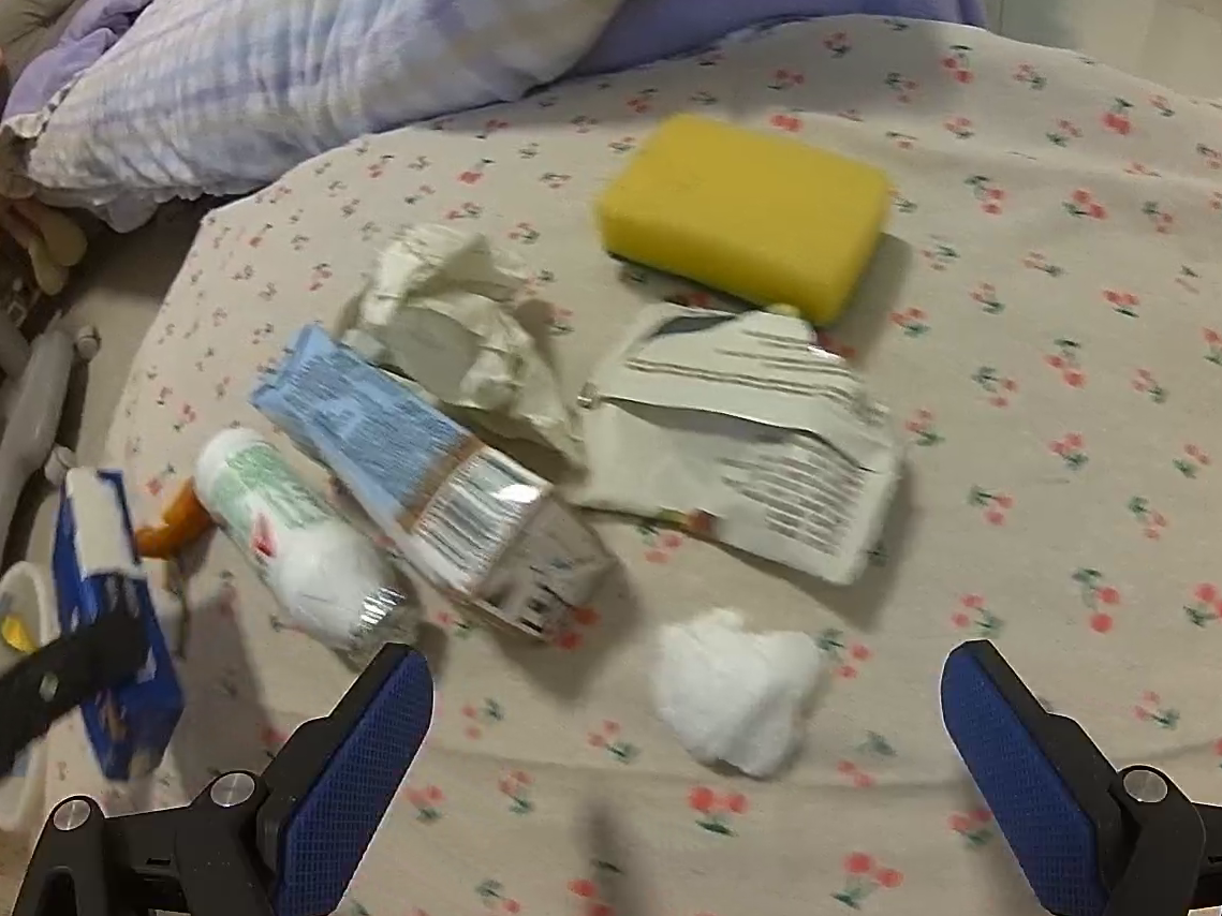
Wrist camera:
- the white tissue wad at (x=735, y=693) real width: 3.9 centimetres
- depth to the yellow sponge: 19.4 centimetres
